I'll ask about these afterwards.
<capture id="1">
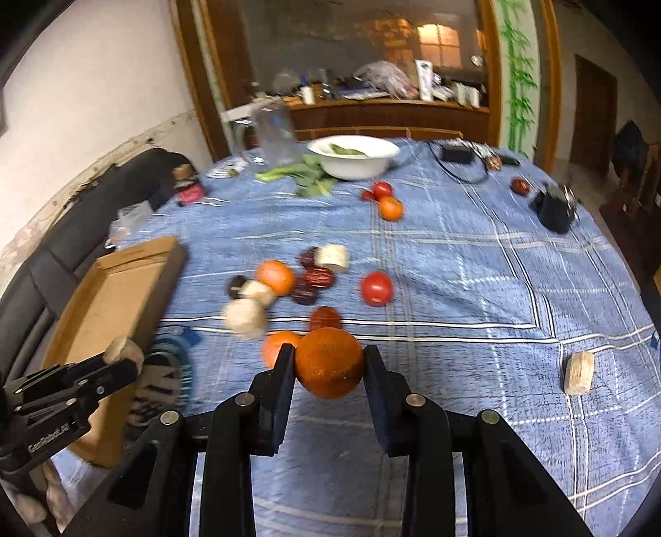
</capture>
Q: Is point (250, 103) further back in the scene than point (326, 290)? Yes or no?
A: yes
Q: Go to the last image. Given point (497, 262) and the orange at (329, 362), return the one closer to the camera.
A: the orange at (329, 362)
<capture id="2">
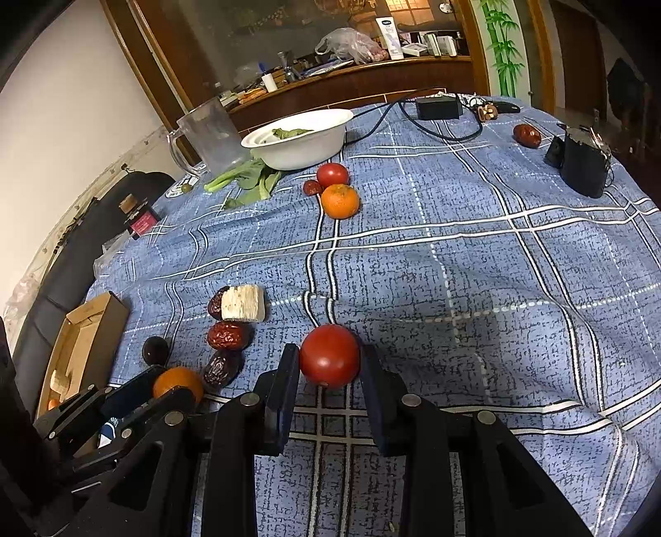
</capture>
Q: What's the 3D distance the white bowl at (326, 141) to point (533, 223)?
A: 23.3 centimetres
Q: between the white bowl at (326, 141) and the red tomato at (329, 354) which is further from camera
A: the white bowl
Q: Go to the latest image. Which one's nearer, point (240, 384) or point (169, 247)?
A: point (240, 384)
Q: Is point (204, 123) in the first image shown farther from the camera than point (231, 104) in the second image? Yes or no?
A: yes
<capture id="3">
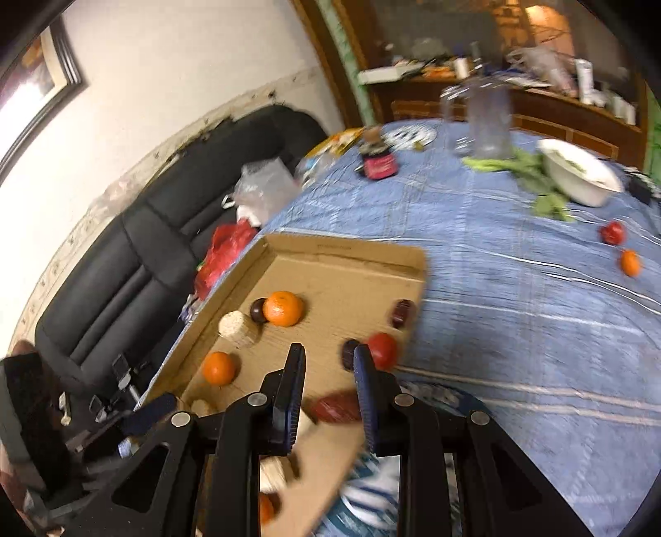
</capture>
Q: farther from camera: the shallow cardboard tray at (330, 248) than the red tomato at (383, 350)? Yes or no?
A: yes
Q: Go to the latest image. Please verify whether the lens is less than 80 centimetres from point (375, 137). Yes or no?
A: yes
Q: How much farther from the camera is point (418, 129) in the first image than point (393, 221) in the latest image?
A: 46.1 centimetres
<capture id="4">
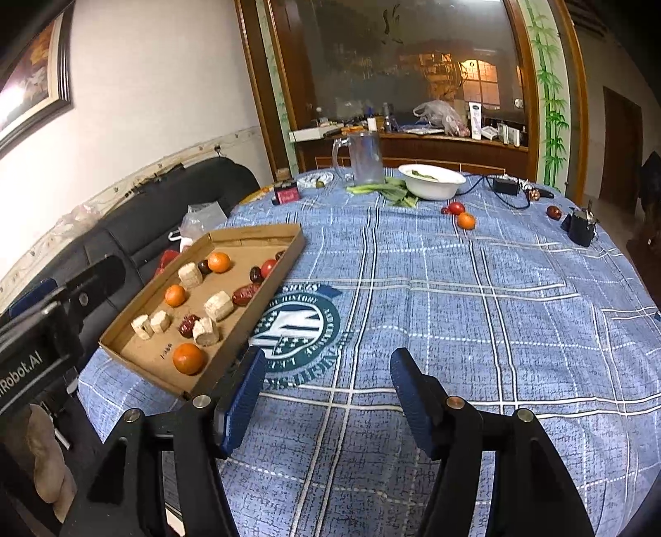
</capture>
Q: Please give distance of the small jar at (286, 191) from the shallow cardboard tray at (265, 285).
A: 35.3 centimetres
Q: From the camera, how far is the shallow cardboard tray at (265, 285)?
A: 28.5 centimetres
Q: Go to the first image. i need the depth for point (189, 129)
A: 124.8 centimetres
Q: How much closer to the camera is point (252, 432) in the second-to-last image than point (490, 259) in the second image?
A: 7.3 centimetres
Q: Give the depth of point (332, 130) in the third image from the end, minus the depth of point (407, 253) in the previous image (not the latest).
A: 3.4 centimetres
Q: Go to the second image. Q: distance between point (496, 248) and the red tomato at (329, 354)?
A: 13.0 centimetres
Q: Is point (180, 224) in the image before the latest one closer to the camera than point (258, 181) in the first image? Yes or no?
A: no
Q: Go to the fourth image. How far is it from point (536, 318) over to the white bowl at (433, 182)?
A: 32.6 centimetres
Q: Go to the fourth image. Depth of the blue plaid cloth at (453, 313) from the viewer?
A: 24.6 centimetres
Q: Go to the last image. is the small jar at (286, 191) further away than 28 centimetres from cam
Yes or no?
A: yes
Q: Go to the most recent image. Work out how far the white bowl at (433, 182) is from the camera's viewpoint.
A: 43.2 centimetres
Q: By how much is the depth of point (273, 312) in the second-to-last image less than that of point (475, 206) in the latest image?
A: 21.4 centimetres
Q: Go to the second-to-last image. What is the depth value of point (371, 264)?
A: 25.4 centimetres
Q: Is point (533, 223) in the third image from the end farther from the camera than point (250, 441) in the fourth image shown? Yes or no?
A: no
